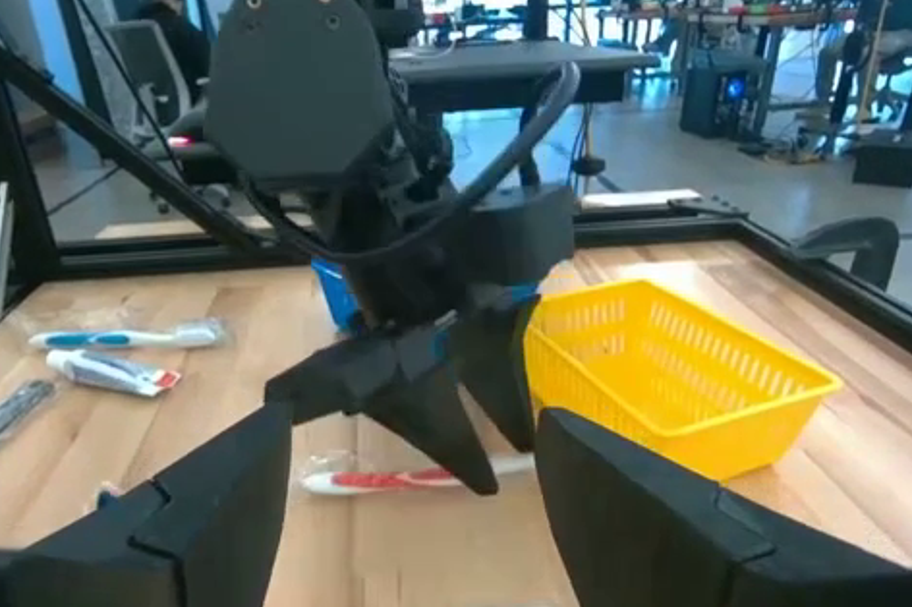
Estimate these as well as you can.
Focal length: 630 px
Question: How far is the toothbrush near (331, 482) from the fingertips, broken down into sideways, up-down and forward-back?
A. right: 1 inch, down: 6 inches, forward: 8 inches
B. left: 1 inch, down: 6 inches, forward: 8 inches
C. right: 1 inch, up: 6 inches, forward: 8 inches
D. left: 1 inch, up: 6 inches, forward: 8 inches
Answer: B

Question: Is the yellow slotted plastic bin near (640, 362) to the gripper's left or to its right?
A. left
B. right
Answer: B

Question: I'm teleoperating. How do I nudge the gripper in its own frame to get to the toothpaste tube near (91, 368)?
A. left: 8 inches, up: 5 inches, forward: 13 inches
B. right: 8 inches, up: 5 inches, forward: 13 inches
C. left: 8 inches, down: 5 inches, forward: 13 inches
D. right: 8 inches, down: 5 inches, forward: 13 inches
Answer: C

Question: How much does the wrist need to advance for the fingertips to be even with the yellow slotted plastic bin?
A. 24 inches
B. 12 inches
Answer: B

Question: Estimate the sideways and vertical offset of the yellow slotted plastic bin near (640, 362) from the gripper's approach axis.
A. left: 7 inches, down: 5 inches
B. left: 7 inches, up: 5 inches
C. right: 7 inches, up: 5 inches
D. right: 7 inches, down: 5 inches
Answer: D

